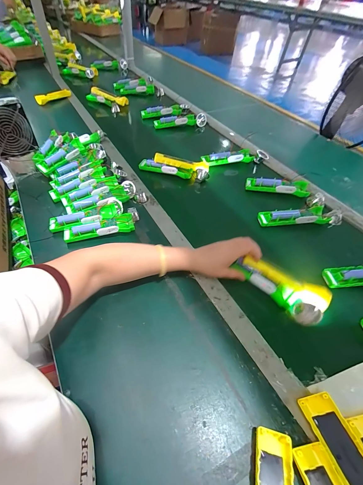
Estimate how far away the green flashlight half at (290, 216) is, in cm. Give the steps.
Edge pixels: (257, 218), (331, 215)
Real span ≈ 18.8 cm
Apparent span = √((331 − 257)² + (218 − 215)²) = 74 px
Focal length ≈ 220 px
Distance = focal length × real span ÷ apparent span = 220 × 18.8 ÷ 74 = 55.9 cm
